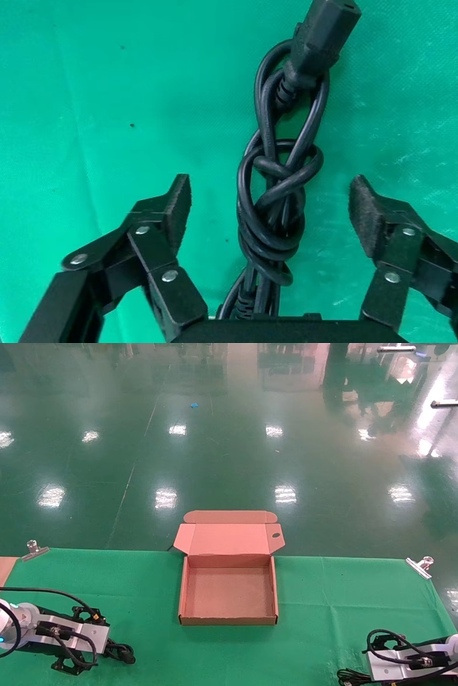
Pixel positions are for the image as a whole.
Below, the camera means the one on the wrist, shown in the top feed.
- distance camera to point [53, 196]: 0.234 metres.
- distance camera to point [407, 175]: 0.155 metres.
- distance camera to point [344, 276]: 0.181 metres.
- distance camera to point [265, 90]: 0.145 metres.
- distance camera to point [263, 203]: 0.147 metres.
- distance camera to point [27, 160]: 0.231 metres.
